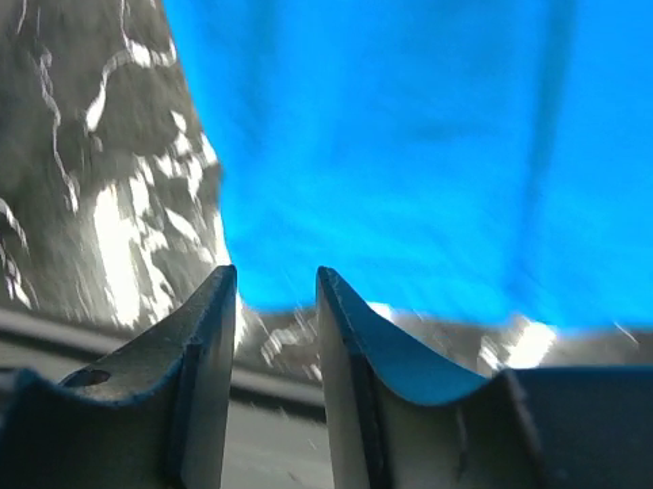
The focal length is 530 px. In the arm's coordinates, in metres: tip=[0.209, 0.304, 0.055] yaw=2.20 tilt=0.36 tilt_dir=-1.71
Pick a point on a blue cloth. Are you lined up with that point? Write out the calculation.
Blue cloth: pixel (447, 77)
Spot straight below the gripper: (309, 194)
Offset right in the picture ≈ 0.039 m
Offset up in the picture ≈ 0.046 m
Picture right, in the arm's axes = (cos(yaw), sin(yaw)) = (cos(2.20), sin(2.20)) = (-0.589, 0.808)
Picture up, in the arm's axes = (-sin(yaw), cos(yaw)) = (-0.808, -0.589)
Move = offset right * picture right + offset up * picture up = 0.039 * (-0.589, 0.808) + 0.046 * (-0.808, -0.589) = (-0.060, 0.004) m
Goal = tip + move = (0.209, 0.304) + (-0.060, 0.004) = (0.149, 0.308) m
Length of the move = sqrt((-0.060)^2 + 0.004^2) = 0.060 m
Lined up (within 0.02 m)? 0.060 >= 0.02, so no
